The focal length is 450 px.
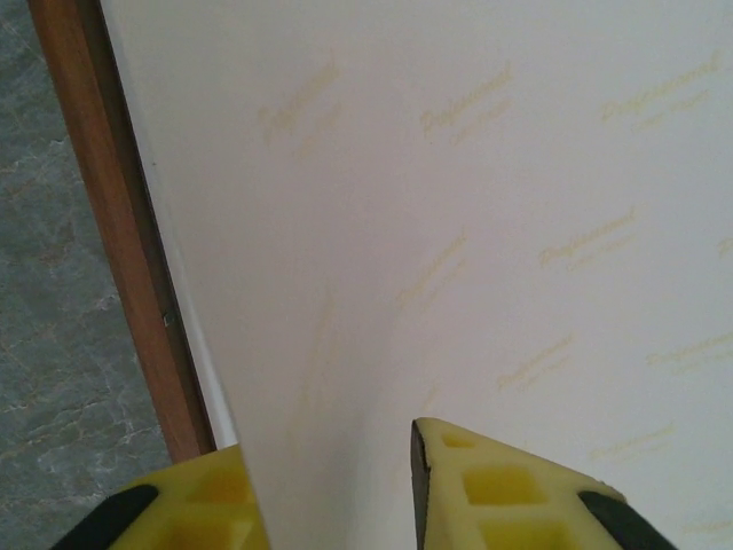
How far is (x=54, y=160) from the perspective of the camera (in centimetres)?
16.2

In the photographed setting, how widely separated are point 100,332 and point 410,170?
0.148 m

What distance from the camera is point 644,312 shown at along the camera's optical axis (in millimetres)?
158

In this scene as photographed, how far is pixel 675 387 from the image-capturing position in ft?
0.553

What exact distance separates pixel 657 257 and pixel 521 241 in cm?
4.6

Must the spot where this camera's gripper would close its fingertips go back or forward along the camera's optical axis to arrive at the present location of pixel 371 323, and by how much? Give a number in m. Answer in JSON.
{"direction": "forward", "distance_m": 0.075}

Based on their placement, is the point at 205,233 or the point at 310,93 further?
the point at 205,233

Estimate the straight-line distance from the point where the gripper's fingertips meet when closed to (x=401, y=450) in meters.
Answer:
0.110

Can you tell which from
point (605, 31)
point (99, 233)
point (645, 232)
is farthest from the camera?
point (99, 233)

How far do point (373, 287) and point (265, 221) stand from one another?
1.77 inches

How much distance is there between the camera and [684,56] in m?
0.126

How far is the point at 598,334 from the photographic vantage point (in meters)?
0.162

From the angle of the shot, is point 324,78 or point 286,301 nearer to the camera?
point 324,78

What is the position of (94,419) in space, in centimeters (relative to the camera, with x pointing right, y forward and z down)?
(-12.7, 21.3, 6.9)

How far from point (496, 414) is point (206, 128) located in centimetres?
15.1

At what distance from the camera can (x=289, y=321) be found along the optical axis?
173 mm

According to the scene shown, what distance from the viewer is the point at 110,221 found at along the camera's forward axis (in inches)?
6.11

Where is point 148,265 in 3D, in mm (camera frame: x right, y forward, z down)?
(-77, 163, -4)

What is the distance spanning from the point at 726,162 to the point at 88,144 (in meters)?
0.200

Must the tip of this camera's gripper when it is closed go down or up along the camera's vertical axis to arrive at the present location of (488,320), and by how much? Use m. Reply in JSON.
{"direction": "up", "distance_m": 0.019}

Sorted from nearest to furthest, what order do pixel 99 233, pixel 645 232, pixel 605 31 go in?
pixel 605 31 < pixel 645 232 < pixel 99 233

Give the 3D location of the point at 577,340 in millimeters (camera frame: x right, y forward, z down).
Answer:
(79, 164, 24)

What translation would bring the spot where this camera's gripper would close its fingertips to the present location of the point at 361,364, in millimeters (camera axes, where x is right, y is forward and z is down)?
(-1, 83, 0)

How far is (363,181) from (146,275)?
87 mm

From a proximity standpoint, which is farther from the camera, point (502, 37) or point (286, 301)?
point (286, 301)

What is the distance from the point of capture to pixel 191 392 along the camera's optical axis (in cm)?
18.8

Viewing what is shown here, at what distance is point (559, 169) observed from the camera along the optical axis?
141 millimetres
